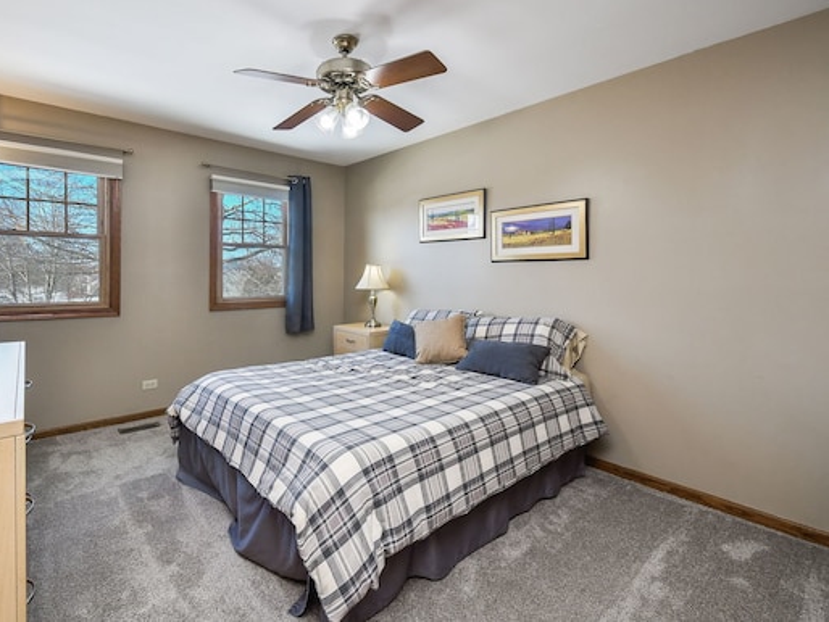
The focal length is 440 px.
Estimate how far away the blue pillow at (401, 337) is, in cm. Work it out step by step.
Endpoints: (399, 320), (399, 355)
Real span ~ 29.1 cm
Span in pixels = 355 - 320 = 35 px
Distance = focal length * real span / span in pixels = 440 * 29.1 / 35 = 365.8 cm
